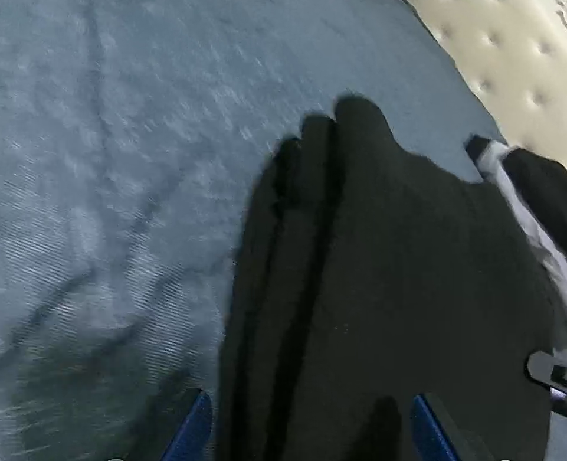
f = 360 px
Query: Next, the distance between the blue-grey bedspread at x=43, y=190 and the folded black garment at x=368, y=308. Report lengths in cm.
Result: 14.5 centimetres.
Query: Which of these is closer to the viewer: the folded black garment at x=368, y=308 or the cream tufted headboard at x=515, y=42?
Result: The folded black garment.
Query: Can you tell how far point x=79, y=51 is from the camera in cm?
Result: 17.8 centimetres.
